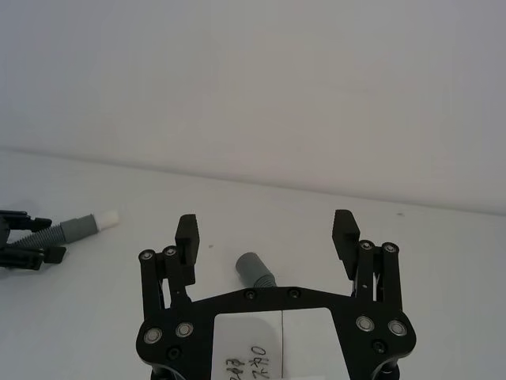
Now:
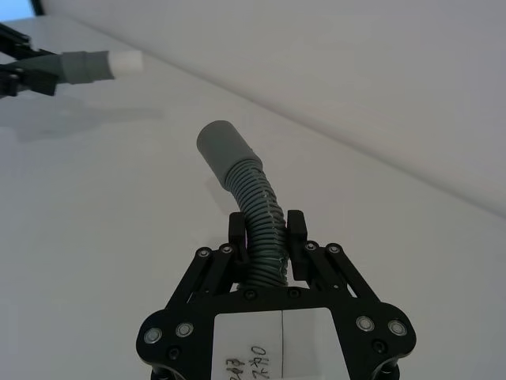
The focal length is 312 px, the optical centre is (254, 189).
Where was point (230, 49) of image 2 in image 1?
[164, 155]
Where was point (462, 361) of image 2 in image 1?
hidden
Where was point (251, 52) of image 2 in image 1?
[181, 154]
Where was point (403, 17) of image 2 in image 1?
[279, 118]
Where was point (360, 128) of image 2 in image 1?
[273, 192]
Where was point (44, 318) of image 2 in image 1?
out of view
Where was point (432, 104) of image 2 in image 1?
[314, 166]
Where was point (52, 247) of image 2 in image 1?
[57, 332]
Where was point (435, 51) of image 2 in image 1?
[304, 134]
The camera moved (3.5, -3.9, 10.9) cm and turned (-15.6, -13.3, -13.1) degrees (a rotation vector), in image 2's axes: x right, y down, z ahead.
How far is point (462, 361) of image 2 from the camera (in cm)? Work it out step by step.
Same point in image 1: hidden, so can't triangulate
Depth ~ 23.1 cm
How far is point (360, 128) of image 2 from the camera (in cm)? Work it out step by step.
Same point in image 1: (273, 192)
Lens distortion: small
With the camera's turn undone = (273, 192) rotated by (15.6, 13.3, 13.1) degrees = (359, 117)
Shift in y = 117 - 128 = -11 px
Pixels from centre = 117 - 189 = -72 px
Depth = (focal length * move down - pixels from centre * move ahead) / shift = (312 * (-3.9) - (-72) * 10.9) / (-11) = (-1216.8 - (-784.8)) / (-11) = -432 / (-11) = 39.3 cm
